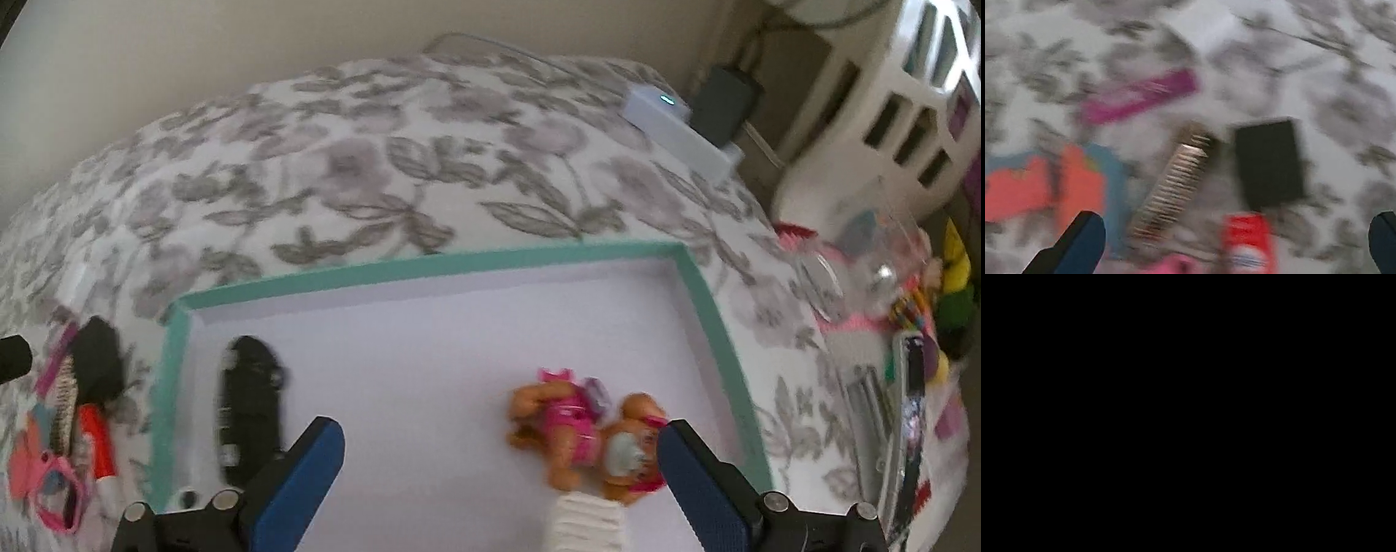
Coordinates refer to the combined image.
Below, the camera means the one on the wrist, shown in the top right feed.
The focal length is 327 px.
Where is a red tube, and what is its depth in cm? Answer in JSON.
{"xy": [1248, 258], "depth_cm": 17.6}
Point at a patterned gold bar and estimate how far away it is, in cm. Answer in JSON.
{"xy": [1175, 188], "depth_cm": 19.3}
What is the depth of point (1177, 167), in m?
0.194
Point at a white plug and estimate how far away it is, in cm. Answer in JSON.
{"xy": [1207, 24], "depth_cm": 22.7}
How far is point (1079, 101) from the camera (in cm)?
22.7
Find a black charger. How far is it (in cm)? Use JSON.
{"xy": [1271, 169], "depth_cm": 18.9}
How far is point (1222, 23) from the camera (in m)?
0.229
